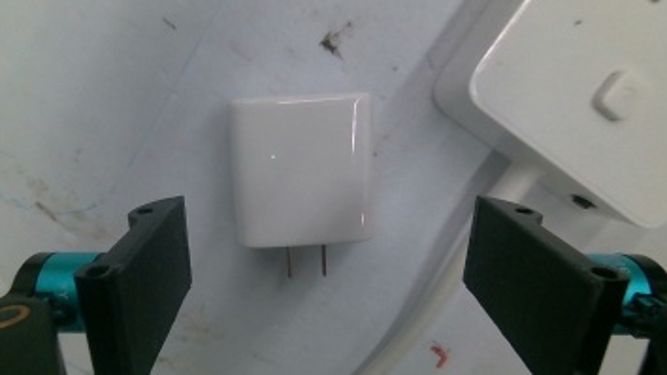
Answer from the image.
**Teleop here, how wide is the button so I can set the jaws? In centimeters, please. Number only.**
1.4

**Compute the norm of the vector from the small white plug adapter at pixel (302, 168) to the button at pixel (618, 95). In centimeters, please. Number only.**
9.9

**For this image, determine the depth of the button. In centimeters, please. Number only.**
12.3

